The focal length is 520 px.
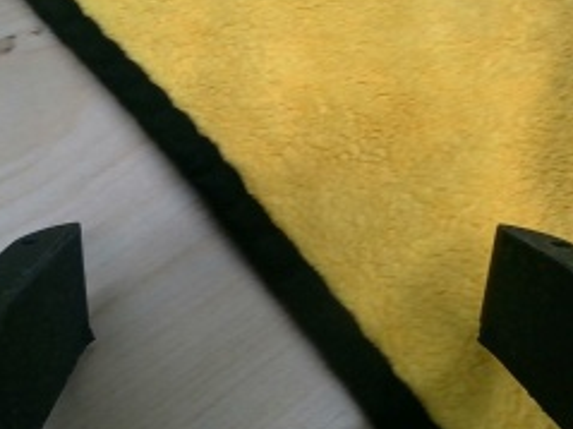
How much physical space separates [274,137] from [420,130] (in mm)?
37

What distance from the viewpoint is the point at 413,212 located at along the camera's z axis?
0.408ft

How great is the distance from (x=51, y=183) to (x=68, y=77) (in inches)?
1.18

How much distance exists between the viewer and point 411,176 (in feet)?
0.421

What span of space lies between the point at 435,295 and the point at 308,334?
0.097ft

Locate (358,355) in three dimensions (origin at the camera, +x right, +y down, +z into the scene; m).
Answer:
(0.014, 0.029, 0.108)

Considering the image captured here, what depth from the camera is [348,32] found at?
14.5 cm

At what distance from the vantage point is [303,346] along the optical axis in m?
0.107

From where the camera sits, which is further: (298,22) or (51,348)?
(298,22)

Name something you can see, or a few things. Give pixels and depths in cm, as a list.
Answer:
- black hem (260,243): 11.5 cm
- yellow cloth (451,87): 14.2 cm

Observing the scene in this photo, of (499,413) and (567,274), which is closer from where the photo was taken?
(567,274)

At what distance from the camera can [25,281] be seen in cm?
6.7

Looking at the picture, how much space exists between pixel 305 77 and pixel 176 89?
34 mm

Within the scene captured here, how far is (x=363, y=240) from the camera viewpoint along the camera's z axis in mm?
119

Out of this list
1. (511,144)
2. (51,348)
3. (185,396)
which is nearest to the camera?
(51,348)

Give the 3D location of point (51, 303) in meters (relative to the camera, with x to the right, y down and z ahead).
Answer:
(-0.035, 0.013, 0.074)

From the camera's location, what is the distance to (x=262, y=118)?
129 mm

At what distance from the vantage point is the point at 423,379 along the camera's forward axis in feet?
0.355
